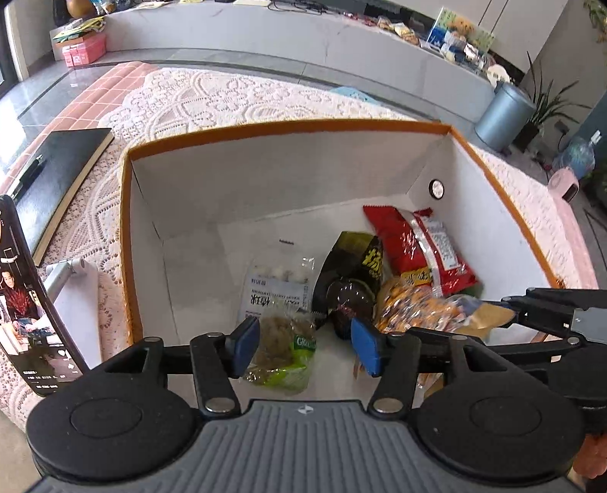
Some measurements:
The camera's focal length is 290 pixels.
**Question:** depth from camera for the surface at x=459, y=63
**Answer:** 123 centimeters

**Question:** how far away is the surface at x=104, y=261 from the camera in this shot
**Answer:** 23 centimeters

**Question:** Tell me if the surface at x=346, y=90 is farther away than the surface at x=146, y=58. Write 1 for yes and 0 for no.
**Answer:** 0

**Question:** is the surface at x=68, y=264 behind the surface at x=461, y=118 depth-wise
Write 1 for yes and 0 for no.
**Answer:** 0

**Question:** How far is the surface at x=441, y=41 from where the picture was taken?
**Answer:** 124 centimeters

